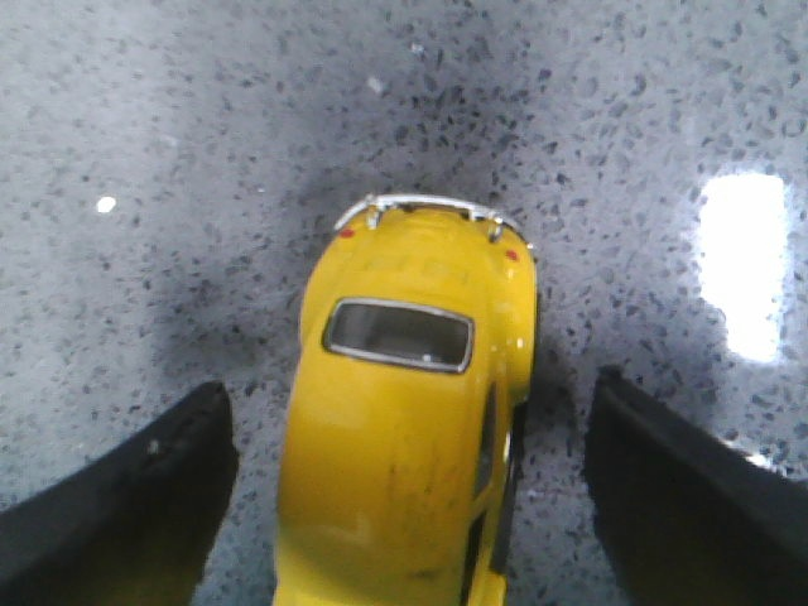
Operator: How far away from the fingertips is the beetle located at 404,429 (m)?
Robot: 0.026 meters
